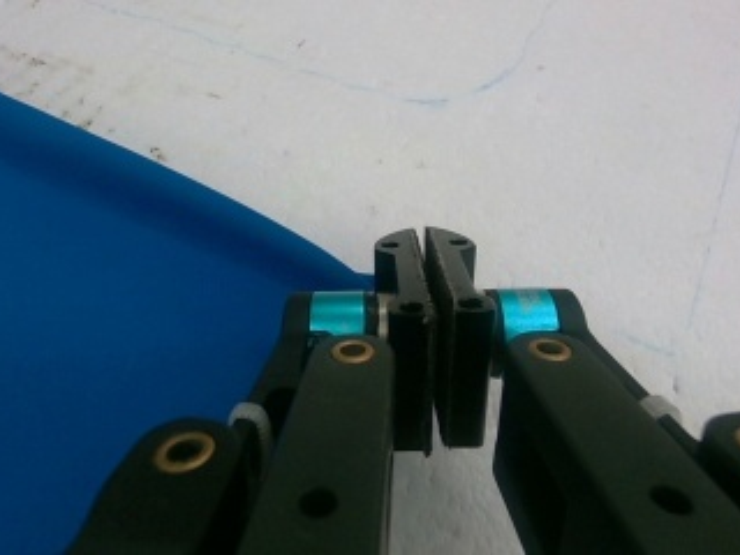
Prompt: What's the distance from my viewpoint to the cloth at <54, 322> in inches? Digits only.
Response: 4.9

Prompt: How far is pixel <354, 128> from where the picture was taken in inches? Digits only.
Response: 6.3

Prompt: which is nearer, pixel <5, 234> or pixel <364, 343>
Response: pixel <364, 343>

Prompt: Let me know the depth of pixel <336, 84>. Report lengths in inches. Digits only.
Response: 6.8

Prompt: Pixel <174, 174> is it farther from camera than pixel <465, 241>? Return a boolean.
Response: True

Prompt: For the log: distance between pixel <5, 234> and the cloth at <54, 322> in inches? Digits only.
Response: 1.5

